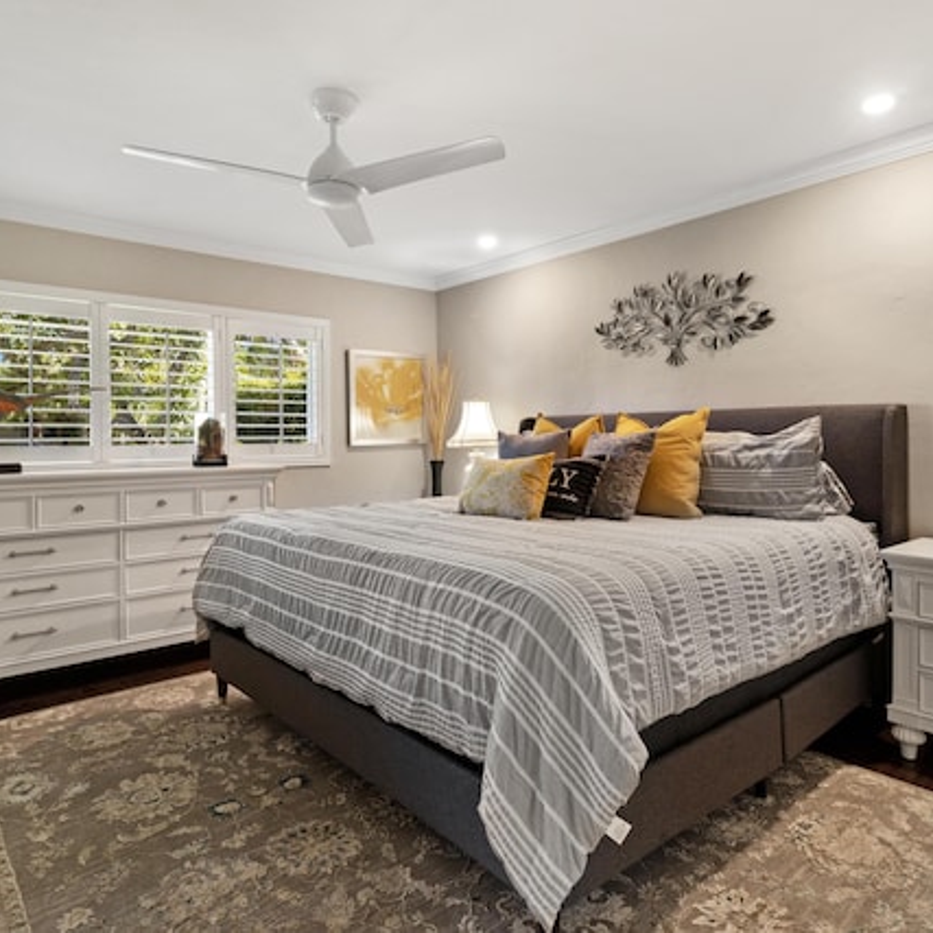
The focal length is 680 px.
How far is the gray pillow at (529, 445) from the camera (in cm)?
355.8
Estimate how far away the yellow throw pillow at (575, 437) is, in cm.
367.8
